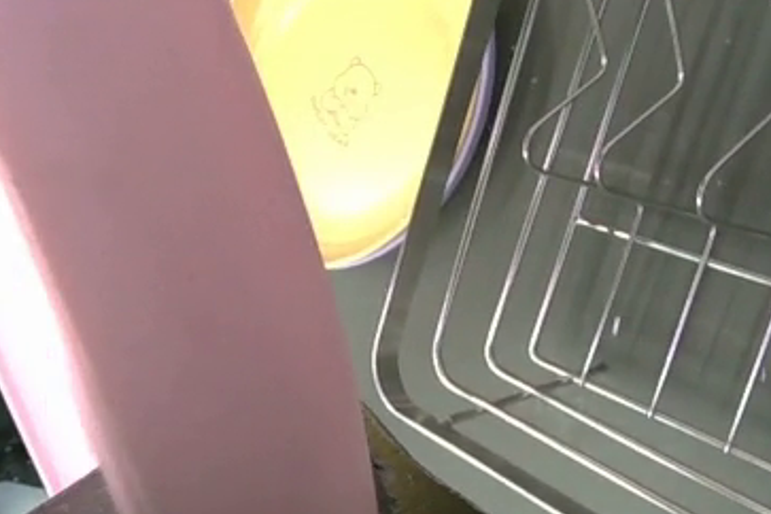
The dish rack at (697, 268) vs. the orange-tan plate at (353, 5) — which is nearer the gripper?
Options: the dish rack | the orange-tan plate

the dish rack

